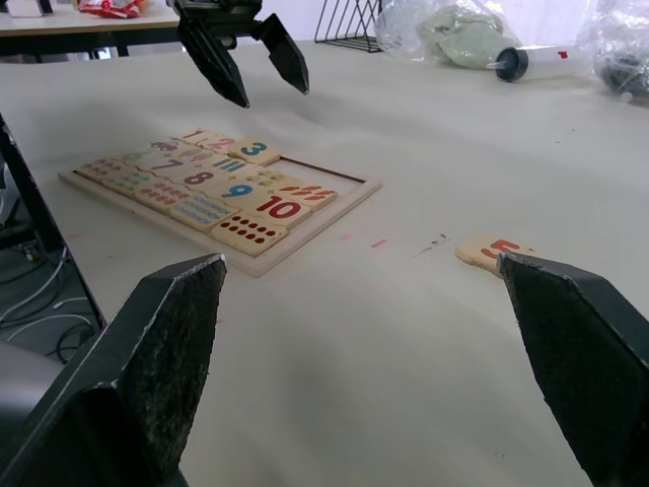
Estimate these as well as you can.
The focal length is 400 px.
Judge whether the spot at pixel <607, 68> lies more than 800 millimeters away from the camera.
No.
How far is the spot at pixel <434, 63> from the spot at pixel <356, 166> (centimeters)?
Approximately 45.0 centimeters.
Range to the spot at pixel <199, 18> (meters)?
Approximately 0.308 meters.
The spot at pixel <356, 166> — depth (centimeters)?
Approximately 30.8 centimeters.
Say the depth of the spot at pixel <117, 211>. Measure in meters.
Approximately 0.247 meters.
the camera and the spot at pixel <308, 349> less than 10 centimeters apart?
No.
